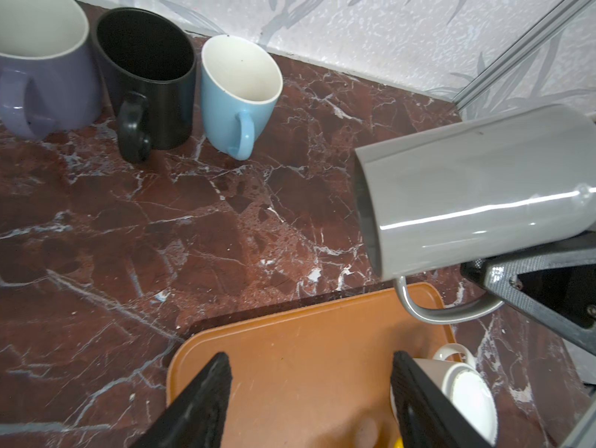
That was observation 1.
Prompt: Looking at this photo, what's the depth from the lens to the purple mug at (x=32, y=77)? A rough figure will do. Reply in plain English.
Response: The picture puts the purple mug at (x=32, y=77) at a depth of 21 cm.

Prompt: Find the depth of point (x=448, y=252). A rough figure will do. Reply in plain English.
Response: From where the picture was taken, point (x=448, y=252) is about 13 cm away.

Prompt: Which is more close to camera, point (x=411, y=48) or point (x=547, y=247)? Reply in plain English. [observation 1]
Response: Weighing point (x=411, y=48) against point (x=547, y=247) for camera distance, the nearer is point (x=547, y=247).

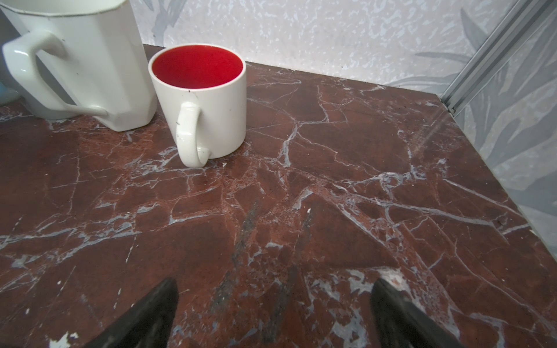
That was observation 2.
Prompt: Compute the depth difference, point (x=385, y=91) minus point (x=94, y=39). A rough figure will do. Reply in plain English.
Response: Taking point (x=94, y=39) as the reference, point (x=385, y=91) is farther away by 20 cm.

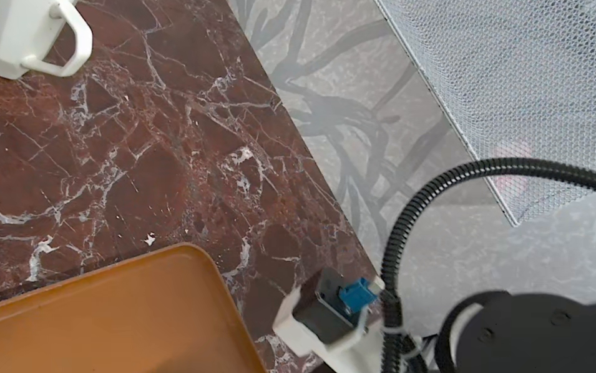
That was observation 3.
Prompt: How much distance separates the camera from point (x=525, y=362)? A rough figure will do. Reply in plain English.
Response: Measured from the camera, point (x=525, y=362) is 20 cm away.

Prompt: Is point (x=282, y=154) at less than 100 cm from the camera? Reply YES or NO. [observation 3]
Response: YES

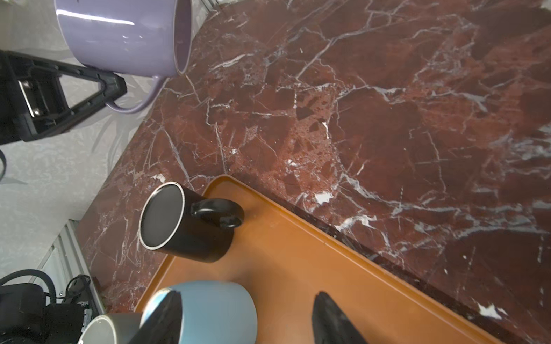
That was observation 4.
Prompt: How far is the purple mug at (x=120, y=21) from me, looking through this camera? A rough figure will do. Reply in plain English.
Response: Seen from the camera, the purple mug at (x=120, y=21) lies at a depth of 17 cm.

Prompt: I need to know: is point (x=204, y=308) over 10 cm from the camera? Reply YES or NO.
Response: YES

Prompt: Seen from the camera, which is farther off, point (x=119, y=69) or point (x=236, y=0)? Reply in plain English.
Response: Ranking point (x=119, y=69) and point (x=236, y=0) by depth, the farther comes out as point (x=236, y=0).

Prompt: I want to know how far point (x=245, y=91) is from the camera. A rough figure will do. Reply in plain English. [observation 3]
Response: From where the picture was taken, point (x=245, y=91) is about 67 cm away.

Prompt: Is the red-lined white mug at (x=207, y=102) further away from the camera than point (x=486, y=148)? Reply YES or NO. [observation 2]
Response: NO

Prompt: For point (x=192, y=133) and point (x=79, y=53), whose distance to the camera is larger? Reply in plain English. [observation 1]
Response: Out of point (x=192, y=133) and point (x=79, y=53), the one further from the camera is point (x=192, y=133).

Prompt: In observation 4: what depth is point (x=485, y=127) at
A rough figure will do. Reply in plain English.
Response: Looking through the camera, point (x=485, y=127) is about 26 cm away.

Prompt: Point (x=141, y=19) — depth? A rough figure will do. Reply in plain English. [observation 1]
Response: Point (x=141, y=19) has a depth from the camera of 25 cm.

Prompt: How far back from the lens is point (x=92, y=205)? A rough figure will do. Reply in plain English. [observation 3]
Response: The estimated depth of point (x=92, y=205) from the camera is 35 cm.

